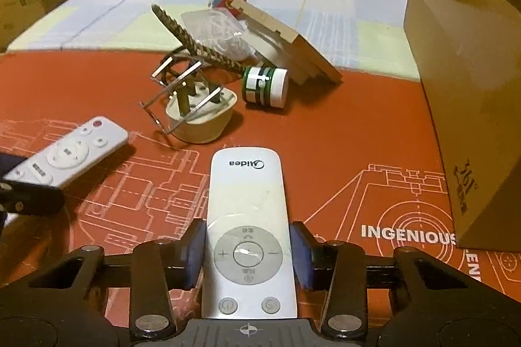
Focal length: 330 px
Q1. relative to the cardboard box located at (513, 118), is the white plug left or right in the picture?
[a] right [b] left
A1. b

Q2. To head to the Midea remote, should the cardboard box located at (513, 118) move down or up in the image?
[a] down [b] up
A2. a

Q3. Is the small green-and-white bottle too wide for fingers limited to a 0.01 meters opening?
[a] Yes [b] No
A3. a

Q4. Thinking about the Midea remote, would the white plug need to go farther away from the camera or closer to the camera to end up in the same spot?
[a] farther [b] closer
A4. b

